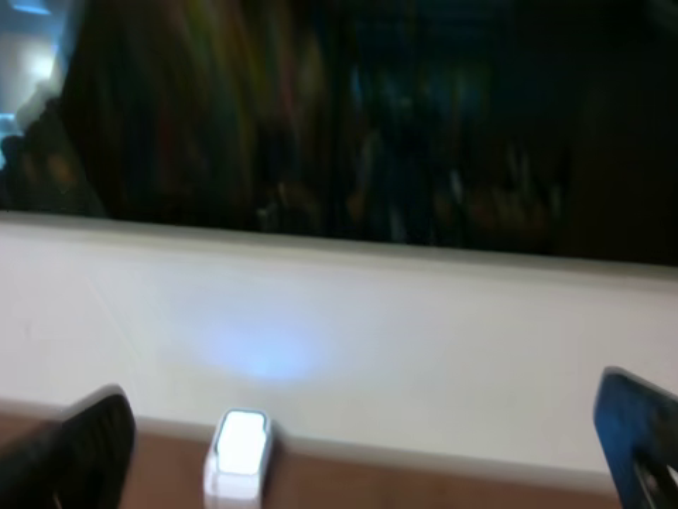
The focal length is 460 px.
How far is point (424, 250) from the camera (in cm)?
72.5
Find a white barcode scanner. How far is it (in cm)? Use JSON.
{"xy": [240, 443], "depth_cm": 74.1}
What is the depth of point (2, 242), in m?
0.803
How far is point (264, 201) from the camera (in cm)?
73.8
